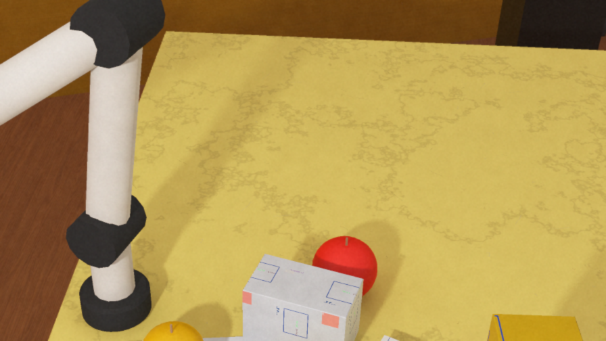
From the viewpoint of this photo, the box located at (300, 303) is 35.6 inches away.
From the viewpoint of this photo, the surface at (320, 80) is 57.7 inches away.
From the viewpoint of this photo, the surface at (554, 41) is 83.4 inches away.
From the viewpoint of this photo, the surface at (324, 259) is 39.2 inches away.
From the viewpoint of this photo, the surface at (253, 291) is 36.1 inches away.
